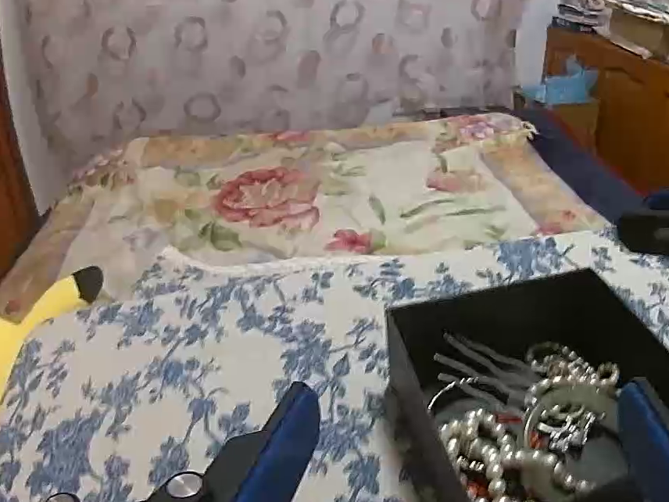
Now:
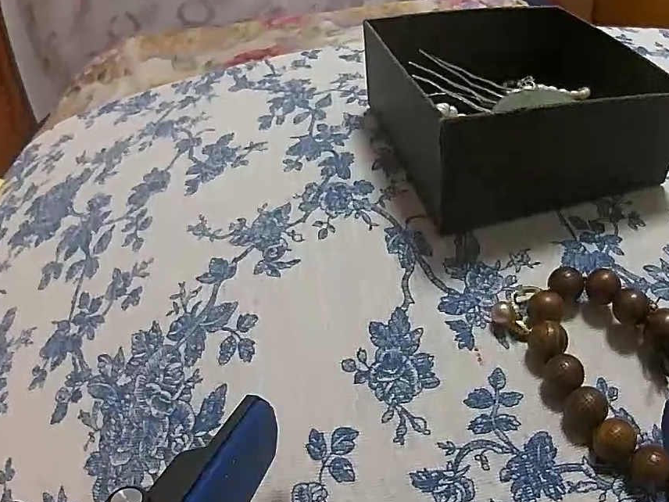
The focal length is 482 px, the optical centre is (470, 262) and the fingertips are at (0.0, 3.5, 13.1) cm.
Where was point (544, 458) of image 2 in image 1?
out of view
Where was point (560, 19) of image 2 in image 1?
[586, 286]
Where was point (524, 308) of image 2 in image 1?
out of view
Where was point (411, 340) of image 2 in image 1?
out of view
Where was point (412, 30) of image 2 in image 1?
[436, 315]
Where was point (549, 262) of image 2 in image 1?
out of view
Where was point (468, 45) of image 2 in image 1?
[494, 324]
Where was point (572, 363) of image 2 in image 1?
out of view
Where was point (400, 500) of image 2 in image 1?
out of view
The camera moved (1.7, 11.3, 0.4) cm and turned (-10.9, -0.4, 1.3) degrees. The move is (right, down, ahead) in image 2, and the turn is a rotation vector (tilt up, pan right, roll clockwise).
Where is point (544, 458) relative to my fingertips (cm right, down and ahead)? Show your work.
Match in image 1: out of view, so can't triangulate
Depth ≈ 13.8 cm
Right of the camera ≈ 2.3 cm
Down from the camera ≈ 6.0 cm
Offset = (right, down, depth) - fingertips = (2.3, 6.0, 13.8) - (0.0, 3.5, 13.1) = (2.3, 2.5, 0.7) cm
Between the fingers? no
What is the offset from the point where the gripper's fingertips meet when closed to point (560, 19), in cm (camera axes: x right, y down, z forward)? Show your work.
Match in image 1: (586, 286)
Lens distortion: too large to triangulate
Depth ≈ 27.6 cm
Right of the camera ≈ 5.8 cm
Down from the camera ≈ -15.5 cm
Offset = (right, down, depth) - fingertips = (5.8, -15.5, 27.6) - (0.0, 3.5, 13.1) = (5.8, -19.0, 14.5) cm
Between the fingers? no
